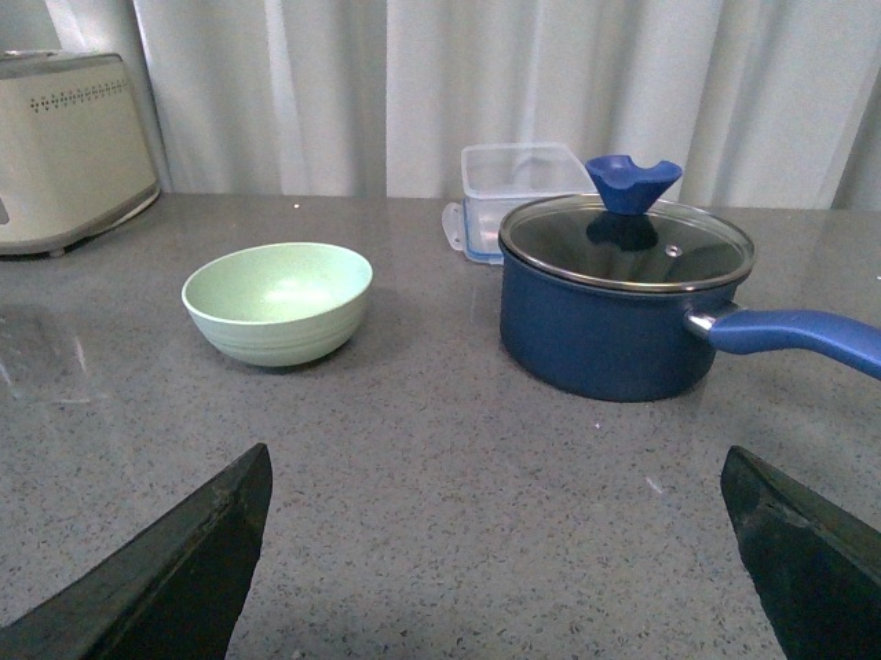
Approach-axis distance from fingertips to the green bowl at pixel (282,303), please. Measure in centimetres. 32.5 centimetres.
Would the gripper have to move left or right to meet the green bowl? Left.
